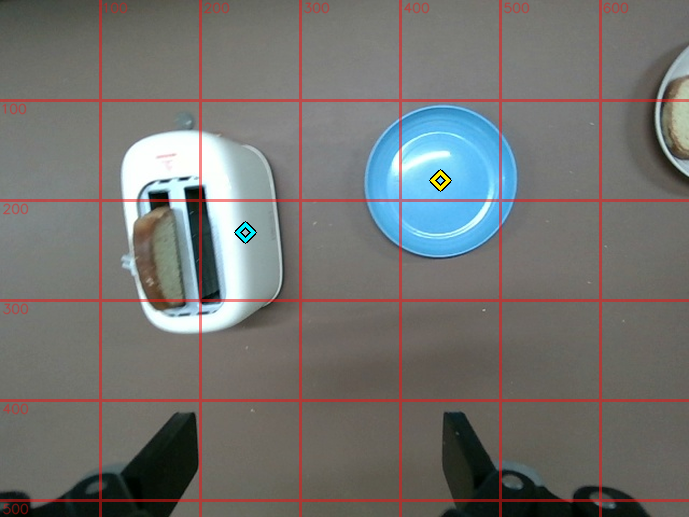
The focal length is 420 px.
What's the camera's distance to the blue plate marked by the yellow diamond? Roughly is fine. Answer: Approx. 0.56 meters.
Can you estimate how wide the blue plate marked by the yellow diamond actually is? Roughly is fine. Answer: Approx. 0.20 meters.
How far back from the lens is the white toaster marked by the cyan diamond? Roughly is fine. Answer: Approx. 0.46 meters.
